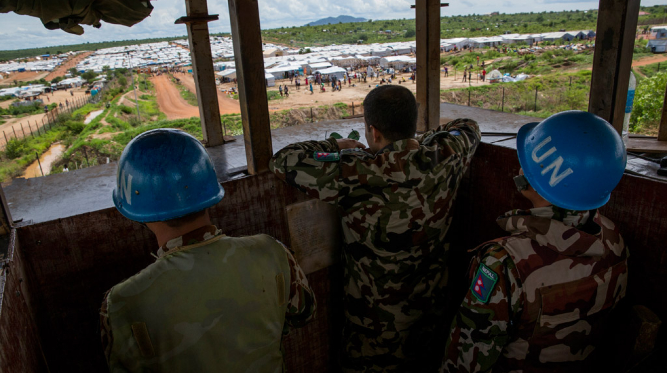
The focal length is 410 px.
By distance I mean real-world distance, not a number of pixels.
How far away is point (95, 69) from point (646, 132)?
7775 cm

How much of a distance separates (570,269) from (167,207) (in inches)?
61.9

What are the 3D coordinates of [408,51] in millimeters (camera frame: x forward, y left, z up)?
(58906, -10673, 19182)

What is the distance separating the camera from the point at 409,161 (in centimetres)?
219

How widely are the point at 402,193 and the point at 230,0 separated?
1.38 m

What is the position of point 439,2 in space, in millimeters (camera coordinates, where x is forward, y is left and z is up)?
(3029, -775, 1351)

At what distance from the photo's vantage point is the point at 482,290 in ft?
5.51

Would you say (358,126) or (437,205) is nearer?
(437,205)

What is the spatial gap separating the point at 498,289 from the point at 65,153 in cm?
2853

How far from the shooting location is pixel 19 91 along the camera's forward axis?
5019 centimetres

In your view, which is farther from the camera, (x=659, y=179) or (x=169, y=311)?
(x=659, y=179)

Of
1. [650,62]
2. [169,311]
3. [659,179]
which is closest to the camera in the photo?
[169,311]

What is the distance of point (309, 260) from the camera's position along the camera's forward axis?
2877 mm

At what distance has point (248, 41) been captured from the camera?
2.26m

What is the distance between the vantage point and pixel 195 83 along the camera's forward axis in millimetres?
3957

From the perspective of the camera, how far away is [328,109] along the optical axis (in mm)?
29422

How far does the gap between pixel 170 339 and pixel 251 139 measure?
1.36 meters

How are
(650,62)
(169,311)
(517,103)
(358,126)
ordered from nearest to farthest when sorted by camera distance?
1. (169,311)
2. (358,126)
3. (517,103)
4. (650,62)

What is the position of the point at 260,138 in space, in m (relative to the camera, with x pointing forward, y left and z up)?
(2.51, 0.44, 0.29)

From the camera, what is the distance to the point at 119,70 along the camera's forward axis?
6750cm

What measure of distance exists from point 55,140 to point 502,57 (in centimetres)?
4501

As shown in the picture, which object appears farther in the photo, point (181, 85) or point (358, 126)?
point (181, 85)

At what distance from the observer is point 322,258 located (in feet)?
9.64
